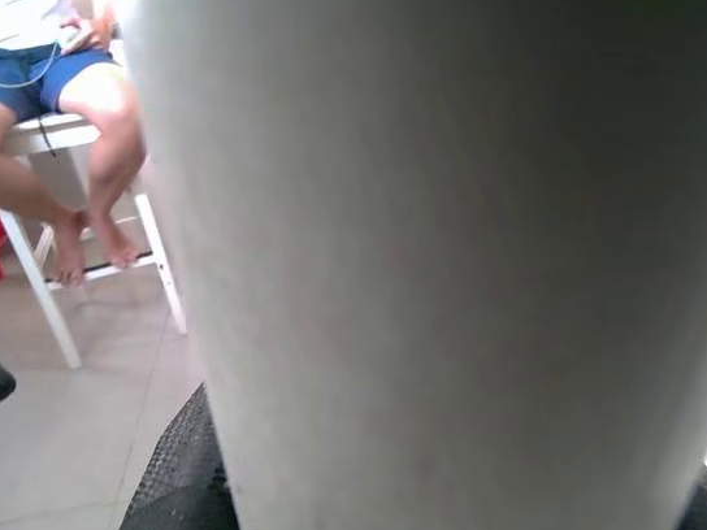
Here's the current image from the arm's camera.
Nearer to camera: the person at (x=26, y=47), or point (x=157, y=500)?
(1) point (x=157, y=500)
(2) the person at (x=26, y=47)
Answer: (1)
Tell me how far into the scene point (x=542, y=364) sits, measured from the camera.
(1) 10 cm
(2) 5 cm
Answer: (2)
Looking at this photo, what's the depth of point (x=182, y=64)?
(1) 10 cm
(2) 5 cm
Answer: (2)
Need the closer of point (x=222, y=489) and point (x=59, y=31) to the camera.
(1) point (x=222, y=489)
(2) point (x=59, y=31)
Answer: (1)
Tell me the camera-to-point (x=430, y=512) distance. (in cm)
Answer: 6 cm
